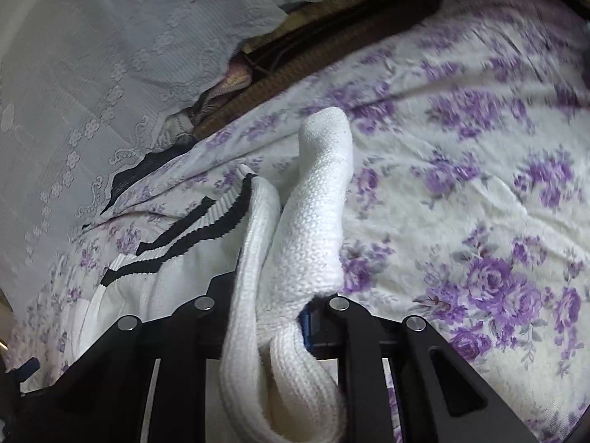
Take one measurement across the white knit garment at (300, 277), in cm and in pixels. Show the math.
True span ~ 4.1 cm
Opposite edges: (236, 275), (343, 279)
Span in pixels = sqrt((343 - 236)**2 + (279 - 275)**2) = 107 px
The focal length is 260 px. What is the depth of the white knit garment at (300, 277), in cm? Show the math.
Depth = focal length * true span / span in pixels = 260 * 4.1 / 107 = 10.0 cm
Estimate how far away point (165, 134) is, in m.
0.540
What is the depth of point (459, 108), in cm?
16.5
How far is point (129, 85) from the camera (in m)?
0.464
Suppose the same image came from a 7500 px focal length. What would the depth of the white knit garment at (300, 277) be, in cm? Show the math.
Depth = focal length * true span / span in pixels = 7500 * 4.1 / 107 = 287.4 cm
